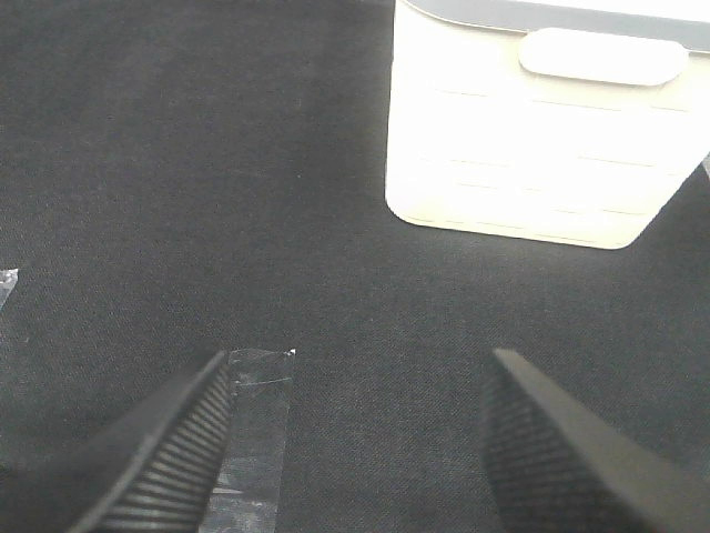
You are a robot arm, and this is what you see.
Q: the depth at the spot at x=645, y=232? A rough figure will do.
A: 49 centimeters
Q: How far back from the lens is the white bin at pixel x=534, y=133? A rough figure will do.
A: 37 centimeters
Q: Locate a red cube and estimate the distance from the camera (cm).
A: Not in frame
